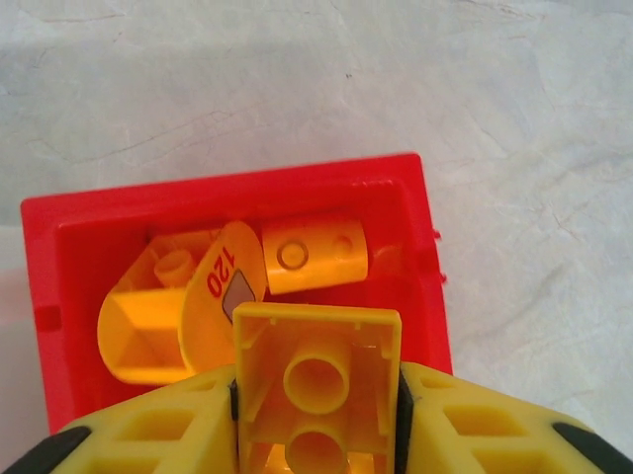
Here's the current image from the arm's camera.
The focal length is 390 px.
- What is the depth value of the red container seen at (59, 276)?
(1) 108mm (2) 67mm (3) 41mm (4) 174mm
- (1)
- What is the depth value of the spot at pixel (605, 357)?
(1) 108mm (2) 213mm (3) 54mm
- (2)
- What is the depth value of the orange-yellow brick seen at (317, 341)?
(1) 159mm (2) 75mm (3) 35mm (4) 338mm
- (2)
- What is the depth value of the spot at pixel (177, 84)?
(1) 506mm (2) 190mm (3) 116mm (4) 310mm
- (2)
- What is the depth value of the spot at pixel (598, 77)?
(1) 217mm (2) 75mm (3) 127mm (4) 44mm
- (1)
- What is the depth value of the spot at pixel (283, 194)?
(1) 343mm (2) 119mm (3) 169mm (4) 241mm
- (2)
